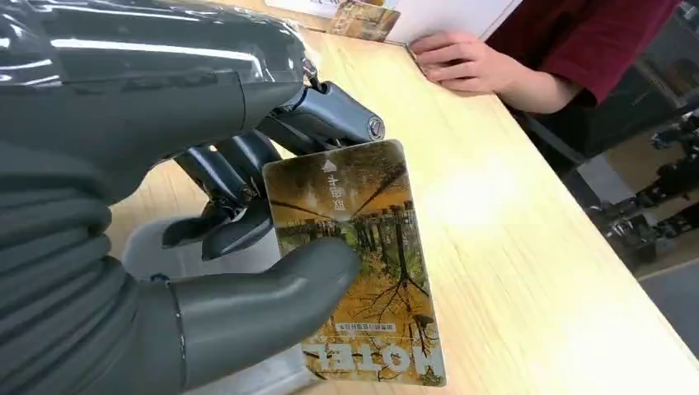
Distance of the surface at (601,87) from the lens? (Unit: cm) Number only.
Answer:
53.2
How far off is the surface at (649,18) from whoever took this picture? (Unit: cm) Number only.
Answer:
50.6
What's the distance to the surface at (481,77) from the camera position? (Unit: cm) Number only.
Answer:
44.0
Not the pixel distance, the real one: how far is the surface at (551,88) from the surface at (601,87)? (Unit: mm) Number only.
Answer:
74
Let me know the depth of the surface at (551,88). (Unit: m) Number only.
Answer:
0.536
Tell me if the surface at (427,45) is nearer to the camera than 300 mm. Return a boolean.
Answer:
false
